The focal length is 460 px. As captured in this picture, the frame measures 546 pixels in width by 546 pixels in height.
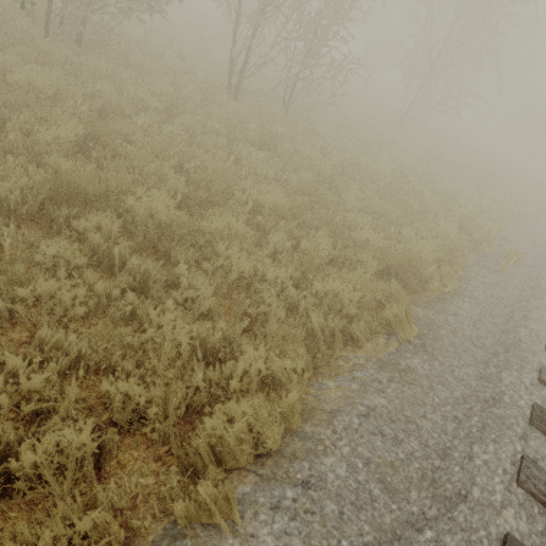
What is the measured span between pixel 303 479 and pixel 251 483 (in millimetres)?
362

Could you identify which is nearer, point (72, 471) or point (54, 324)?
point (72, 471)

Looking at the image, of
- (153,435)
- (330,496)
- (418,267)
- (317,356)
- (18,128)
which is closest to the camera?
(330,496)

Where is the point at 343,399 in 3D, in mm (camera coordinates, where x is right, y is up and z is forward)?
(648, -1119, 4150)

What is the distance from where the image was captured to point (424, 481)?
11.9 ft

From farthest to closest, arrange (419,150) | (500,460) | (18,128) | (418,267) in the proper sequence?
(419,150) > (418,267) > (18,128) > (500,460)

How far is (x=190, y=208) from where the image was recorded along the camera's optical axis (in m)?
6.83

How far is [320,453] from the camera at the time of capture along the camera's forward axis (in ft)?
11.5

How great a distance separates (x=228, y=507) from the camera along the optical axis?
291 cm

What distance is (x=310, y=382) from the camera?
15.1 feet

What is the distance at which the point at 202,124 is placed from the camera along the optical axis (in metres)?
10.1

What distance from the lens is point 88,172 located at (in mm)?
6255

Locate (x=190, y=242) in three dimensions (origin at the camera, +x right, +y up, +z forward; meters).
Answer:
(-0.99, 0.40, 5.84)

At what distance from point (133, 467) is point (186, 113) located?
8498 millimetres

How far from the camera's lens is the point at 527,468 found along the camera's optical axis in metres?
3.86

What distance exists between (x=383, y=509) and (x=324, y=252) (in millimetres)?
3619

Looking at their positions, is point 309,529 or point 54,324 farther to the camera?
point 54,324

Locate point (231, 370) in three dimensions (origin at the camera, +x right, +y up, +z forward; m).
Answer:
(-0.33, -0.81, 3.99)

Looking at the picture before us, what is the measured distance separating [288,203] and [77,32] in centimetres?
785

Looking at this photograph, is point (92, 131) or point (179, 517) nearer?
point (179, 517)

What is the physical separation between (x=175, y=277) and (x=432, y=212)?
7.76m

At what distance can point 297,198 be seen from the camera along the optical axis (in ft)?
24.5

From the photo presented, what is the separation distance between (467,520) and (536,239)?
10.6m
